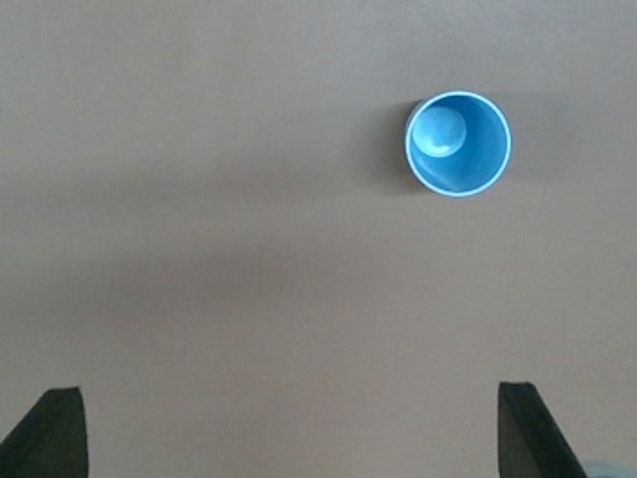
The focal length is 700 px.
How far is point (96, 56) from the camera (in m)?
0.63
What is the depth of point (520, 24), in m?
0.62
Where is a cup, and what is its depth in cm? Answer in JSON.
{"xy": [455, 130], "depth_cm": 62.6}
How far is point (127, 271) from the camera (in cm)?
64.9
